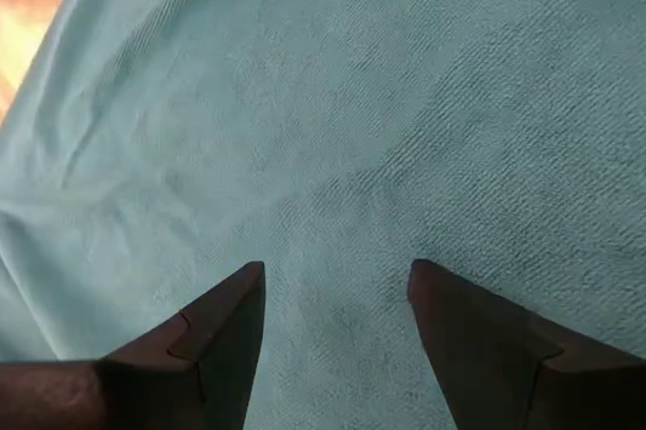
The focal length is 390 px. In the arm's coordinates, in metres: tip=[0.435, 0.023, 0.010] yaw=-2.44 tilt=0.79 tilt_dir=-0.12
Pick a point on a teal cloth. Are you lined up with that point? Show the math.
Teal cloth: at (512, 95)
Where the gripper would land if lowered straight down: (366, 280)
Error right in the image ≈ 0.044 m
Error up in the image ≈ 0.048 m
Image right, in the arm's axes = (cos(yaw), sin(yaw)) = (cos(-2.44), sin(-2.44)) = (-0.764, -0.645)
Image up, in the arm's axes = (-sin(yaw), cos(yaw)) = (0.645, -0.764)
Move = error right * image right + error up * image up = 0.044 * (-0.764, -0.645) + 0.048 * (0.645, -0.764) = (-0.003, -0.065) m
Target = tip + move = (0.435, 0.023) + (-0.003, -0.065) = (0.432, -0.042) m
Distance to move = sqrt((-0.003)^2 + (-0.065)^2) = 0.065 m
Lined up (within 0.02 m)? 0.065 >= 0.02, so no
